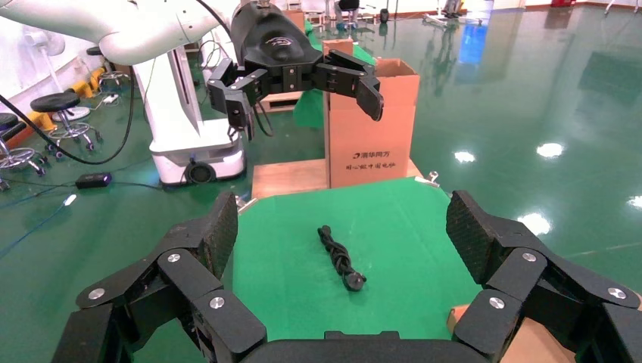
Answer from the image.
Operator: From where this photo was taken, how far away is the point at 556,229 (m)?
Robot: Close to 1.824m.
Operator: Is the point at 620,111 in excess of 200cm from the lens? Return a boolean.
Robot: true
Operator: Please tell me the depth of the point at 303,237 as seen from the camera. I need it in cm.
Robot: Estimated at 80.3cm.
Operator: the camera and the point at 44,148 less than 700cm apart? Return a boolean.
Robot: true
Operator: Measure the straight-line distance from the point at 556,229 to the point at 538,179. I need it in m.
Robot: My estimate is 0.497m.
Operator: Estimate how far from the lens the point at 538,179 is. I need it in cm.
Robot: The point at 538,179 sits about 220.3cm away.
